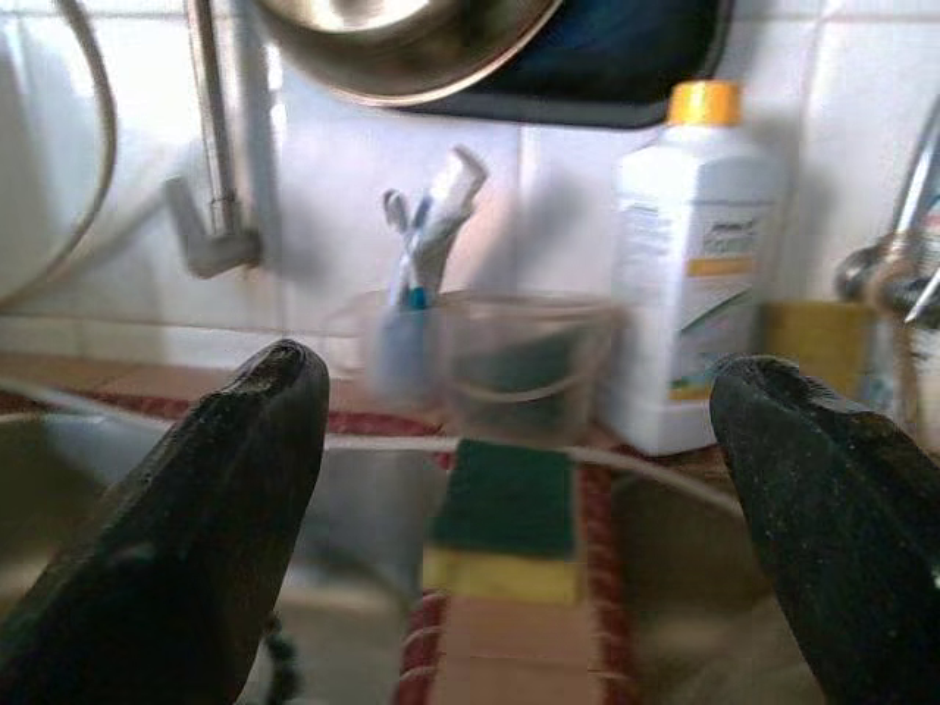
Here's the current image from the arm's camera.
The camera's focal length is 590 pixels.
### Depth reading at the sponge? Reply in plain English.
In this image, the depth of the sponge is roughly 10.2 inches.

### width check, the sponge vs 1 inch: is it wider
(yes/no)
Yes

